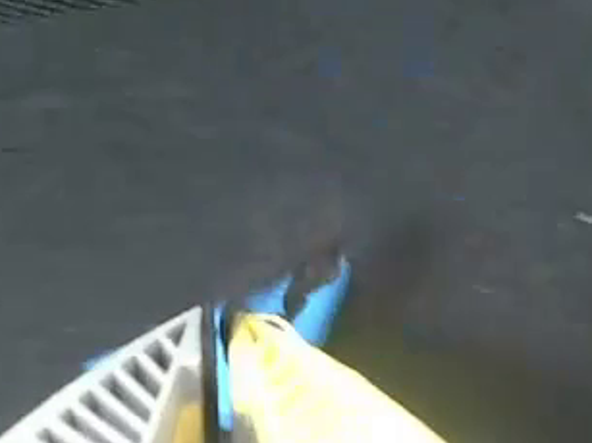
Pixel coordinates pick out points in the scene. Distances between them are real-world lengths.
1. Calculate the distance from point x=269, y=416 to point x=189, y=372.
0.013 metres
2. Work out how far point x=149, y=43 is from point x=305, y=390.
0.137 metres
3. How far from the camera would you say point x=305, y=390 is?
0.111 metres
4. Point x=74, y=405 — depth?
0.102 metres
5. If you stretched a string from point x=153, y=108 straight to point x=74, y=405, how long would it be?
0.122 metres
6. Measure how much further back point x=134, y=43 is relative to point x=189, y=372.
0.111 metres
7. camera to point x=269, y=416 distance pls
0.106 metres
